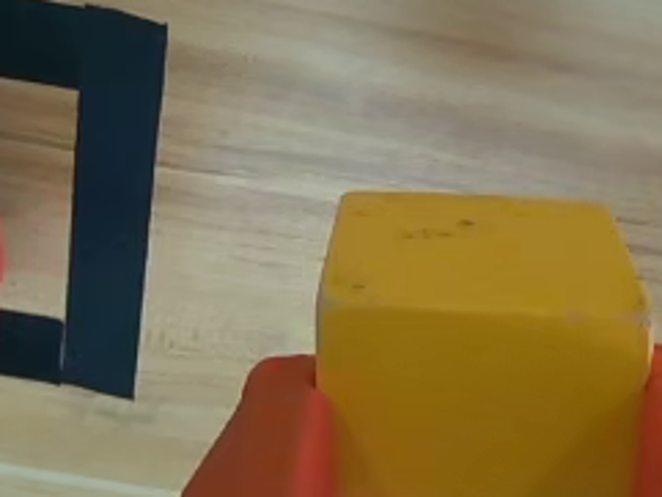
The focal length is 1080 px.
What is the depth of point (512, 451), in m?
0.138
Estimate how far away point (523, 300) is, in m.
0.131
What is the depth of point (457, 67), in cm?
25.8
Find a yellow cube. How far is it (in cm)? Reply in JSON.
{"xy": [479, 317], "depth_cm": 12.8}
